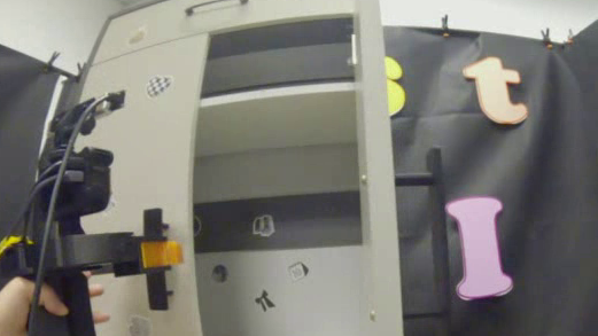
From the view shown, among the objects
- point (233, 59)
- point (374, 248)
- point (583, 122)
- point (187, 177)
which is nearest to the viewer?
point (374, 248)

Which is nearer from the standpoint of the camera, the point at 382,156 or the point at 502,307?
the point at 382,156

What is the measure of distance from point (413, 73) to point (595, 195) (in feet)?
2.319

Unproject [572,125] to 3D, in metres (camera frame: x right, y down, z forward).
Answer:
(0.834, -0.212, 0.939)

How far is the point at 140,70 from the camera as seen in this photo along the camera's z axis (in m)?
0.544

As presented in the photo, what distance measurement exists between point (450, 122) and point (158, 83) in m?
0.813

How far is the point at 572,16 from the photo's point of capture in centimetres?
112.9

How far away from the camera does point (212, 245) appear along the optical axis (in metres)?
0.809

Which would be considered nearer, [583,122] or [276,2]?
[276,2]

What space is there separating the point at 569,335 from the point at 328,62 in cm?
100.7

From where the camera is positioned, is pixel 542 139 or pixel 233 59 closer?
pixel 233 59

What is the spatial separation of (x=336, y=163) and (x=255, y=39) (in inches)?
13.68

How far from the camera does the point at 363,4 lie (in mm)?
258

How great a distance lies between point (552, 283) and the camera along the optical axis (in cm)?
77.8

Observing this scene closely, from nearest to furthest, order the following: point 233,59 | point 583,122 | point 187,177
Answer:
point 187,177 < point 233,59 < point 583,122

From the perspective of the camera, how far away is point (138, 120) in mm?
506

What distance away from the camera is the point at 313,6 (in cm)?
58.3

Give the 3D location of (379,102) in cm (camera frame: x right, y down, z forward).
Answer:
(4.8, -4.8, 22.5)

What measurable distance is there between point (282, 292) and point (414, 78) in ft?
2.716

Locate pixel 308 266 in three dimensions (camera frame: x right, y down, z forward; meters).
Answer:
(0.017, 0.237, 0.761)

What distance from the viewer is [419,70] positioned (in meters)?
1.122

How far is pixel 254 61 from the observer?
684mm

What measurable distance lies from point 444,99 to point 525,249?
1.857ft
